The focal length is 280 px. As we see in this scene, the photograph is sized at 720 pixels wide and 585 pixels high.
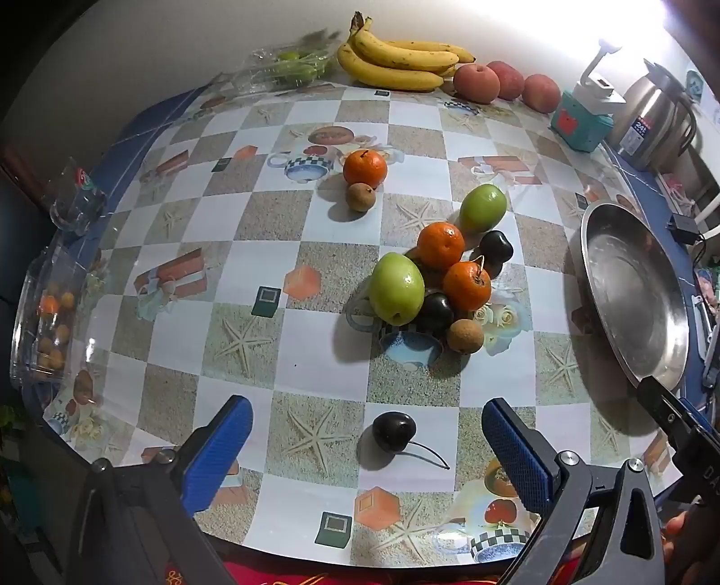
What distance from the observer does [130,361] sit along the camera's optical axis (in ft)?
0.63

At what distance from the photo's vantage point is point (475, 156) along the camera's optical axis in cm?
26.0

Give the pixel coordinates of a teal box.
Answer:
(580, 122)

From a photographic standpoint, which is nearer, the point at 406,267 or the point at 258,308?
the point at 406,267

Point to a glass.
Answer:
(74,203)

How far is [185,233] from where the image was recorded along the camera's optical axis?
234 millimetres

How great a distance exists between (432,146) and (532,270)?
0.18 metres

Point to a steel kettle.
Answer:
[652, 122]

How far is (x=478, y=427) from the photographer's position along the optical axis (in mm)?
176

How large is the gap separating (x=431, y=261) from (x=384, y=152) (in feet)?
0.50

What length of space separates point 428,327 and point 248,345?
134 millimetres

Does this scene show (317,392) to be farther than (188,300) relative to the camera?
No

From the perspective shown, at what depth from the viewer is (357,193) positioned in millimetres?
215

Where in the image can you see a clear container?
(45,324)

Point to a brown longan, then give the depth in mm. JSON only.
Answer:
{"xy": [465, 336], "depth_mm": 178}

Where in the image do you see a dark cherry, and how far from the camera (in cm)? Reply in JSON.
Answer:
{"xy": [393, 432], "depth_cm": 16.1}

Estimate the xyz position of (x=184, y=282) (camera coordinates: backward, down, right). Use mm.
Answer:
(-215, -32, -166)

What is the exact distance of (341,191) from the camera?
24.3 centimetres

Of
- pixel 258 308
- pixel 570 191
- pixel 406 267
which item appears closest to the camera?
pixel 406 267

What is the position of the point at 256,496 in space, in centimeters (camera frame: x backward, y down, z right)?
(-15.9, 13.0, -7.9)

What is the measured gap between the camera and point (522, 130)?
28.4 centimetres

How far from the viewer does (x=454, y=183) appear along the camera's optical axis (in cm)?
24.6

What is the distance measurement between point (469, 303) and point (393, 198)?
0.12 metres
